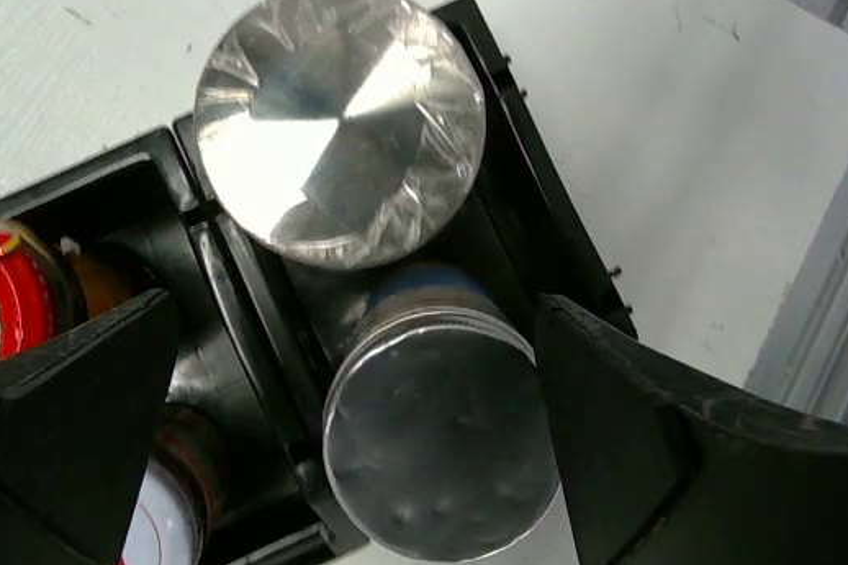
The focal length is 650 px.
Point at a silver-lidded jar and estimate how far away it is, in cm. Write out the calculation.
Position in the image: (339, 123)
Endpoints: (224, 34), (454, 213)
Apparent size = √((454 − 224)² + (213 − 34)²) = 291 px
Real size ≈ 6.8 cm
Distance from the camera = focal length × real size ÷ apparent size = 650 × 6.8 ÷ 291 = 15.2 cm
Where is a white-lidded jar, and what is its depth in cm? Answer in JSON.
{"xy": [159, 552], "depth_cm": 19.4}
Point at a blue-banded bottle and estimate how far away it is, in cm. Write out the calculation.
Position in the image: (433, 434)
Endpoints: (323, 435), (542, 396)
Apparent size = √((542 − 323)² + (435 − 396)²) = 222 px
Real size ≈ 4.8 cm
Distance from the camera = focal length × real size ÷ apparent size = 650 × 4.8 ÷ 222 = 14.1 cm
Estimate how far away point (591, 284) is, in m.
0.229
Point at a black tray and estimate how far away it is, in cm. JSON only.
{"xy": [539, 205], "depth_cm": 24.0}
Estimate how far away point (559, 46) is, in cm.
31.7
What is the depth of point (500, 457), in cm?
13.9
